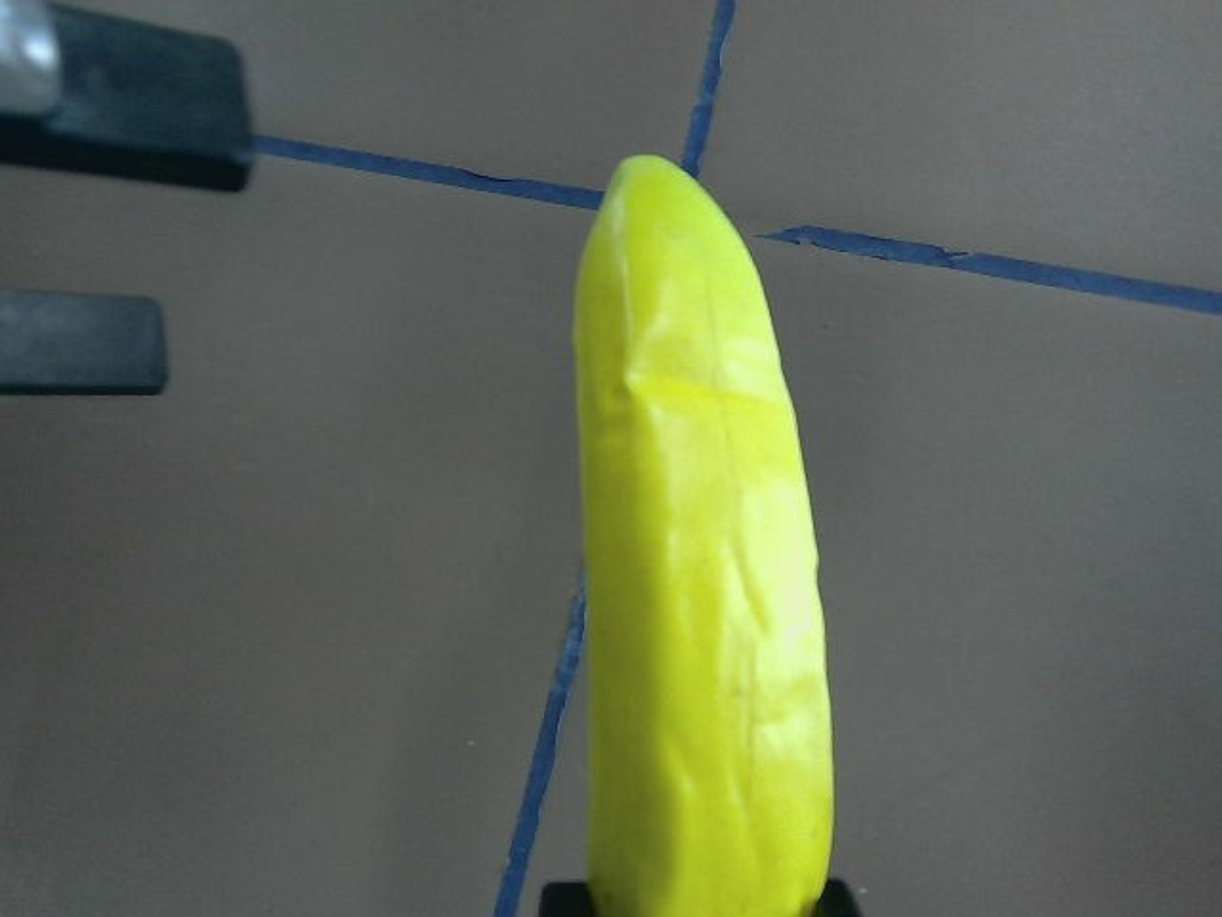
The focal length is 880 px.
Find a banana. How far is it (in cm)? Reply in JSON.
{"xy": [711, 715], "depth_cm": 11.9}
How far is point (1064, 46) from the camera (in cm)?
41.3
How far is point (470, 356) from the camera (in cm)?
43.4
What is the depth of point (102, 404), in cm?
46.1
